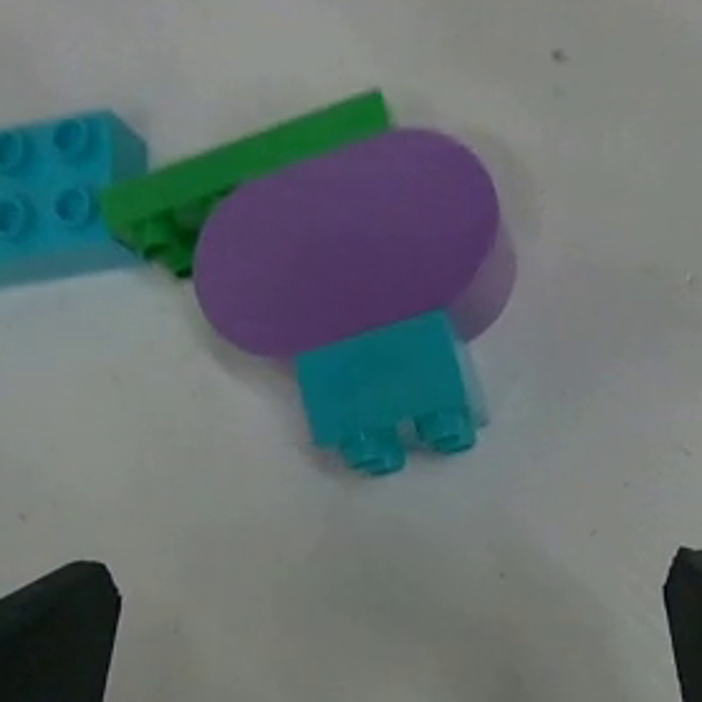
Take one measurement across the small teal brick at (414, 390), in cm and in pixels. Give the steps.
True size ≈ 3.3 cm
Edge pixels: (309, 423), (474, 373)
Size in pixels = √((474 - 309)² + (423 - 373)²) = 172 px
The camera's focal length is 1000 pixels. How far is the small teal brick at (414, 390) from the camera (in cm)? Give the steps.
Depth = focal length · true size / size in pixels = 1000 · 3.3 / 172 = 19.2 cm
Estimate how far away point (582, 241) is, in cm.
21.8
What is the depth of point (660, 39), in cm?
22.0
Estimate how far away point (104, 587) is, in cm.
15.1
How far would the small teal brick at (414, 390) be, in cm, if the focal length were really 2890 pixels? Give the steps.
Depth = focal length · true size / size in pixels = 2890 · 3.3 / 172 = 55.4 cm
